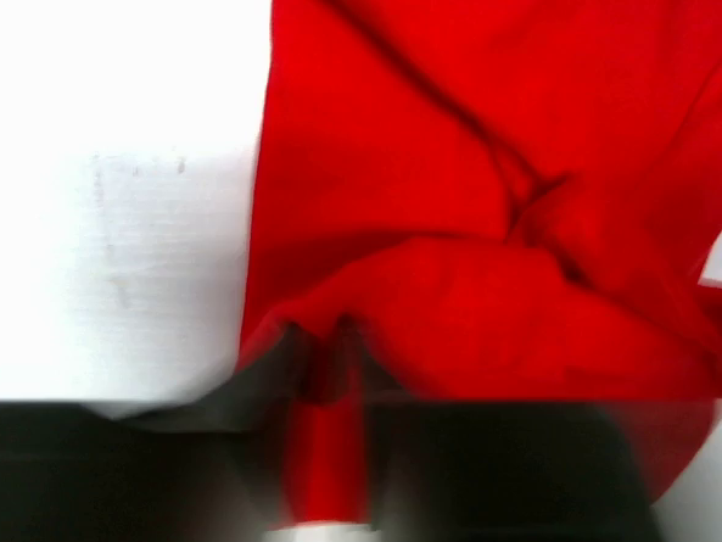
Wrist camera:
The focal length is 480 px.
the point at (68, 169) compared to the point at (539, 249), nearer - the point at (68, 169)
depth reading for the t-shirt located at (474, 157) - 21 cm
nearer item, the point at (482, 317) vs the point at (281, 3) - the point at (281, 3)
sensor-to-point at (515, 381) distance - 23 cm
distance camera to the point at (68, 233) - 19 cm
